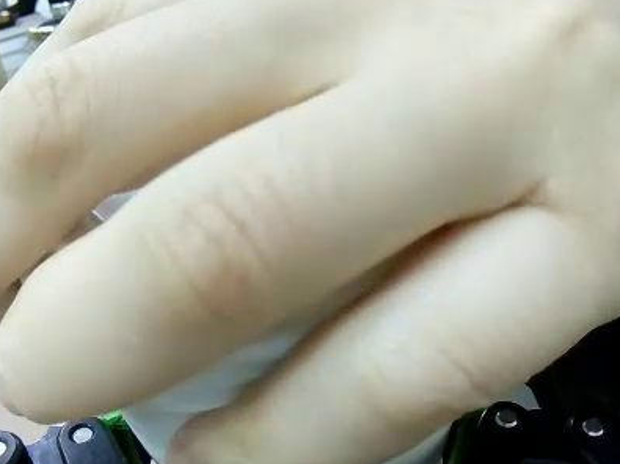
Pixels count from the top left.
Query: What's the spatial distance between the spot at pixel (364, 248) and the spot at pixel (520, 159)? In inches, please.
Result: 1 in
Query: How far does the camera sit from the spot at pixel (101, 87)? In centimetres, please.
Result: 7 cm
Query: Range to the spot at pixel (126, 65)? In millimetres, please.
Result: 72 mm
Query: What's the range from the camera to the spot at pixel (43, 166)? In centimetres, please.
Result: 7 cm
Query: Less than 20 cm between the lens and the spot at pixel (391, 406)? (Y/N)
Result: Y
